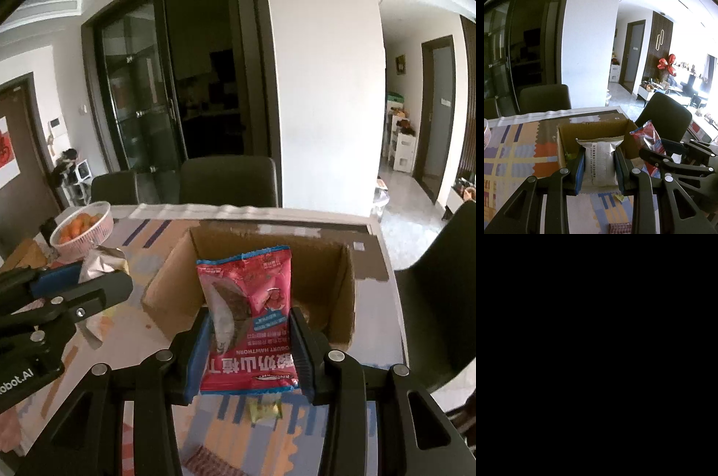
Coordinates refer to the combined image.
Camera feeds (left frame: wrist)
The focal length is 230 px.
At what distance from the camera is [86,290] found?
0.094 m

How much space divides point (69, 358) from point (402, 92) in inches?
177.68

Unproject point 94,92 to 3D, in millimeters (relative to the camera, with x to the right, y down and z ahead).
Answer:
(-1249, -1265, 1348)

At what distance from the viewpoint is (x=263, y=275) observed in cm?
11.5

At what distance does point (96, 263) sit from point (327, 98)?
1.288 m

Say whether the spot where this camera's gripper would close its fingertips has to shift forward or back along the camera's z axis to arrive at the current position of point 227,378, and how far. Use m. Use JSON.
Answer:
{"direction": "back", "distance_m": 0.030}

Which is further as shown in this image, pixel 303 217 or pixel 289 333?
pixel 303 217

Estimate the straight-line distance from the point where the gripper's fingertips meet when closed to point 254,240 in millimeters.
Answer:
189

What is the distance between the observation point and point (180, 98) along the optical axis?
4.566 ft

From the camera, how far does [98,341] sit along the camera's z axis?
11.4 cm

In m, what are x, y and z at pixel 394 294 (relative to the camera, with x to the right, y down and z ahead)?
(0.304, 0.106, 0.352)

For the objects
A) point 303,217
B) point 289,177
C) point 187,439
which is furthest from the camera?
point 289,177

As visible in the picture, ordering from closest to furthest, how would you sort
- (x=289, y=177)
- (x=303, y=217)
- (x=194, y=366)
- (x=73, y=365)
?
1. (x=194, y=366)
2. (x=73, y=365)
3. (x=303, y=217)
4. (x=289, y=177)

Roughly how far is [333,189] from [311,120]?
0.451m

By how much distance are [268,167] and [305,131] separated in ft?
2.061

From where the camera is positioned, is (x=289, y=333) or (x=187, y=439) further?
(x=187, y=439)

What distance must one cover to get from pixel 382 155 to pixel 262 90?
3134 mm

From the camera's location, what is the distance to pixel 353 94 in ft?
2.988

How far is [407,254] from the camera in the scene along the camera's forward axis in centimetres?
138.3

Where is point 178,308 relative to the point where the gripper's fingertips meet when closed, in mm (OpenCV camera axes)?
(-97, 57, 189)

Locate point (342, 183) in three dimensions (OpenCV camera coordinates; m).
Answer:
(0.637, -0.342, 1.252)

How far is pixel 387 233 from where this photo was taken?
63.13 inches

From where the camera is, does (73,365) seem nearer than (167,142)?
Yes

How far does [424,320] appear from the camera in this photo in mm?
480

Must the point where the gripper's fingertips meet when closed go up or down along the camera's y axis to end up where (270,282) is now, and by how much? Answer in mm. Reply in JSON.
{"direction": "up", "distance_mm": 22}

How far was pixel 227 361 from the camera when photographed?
0.099 metres

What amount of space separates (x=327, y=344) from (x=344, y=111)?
50.81 inches
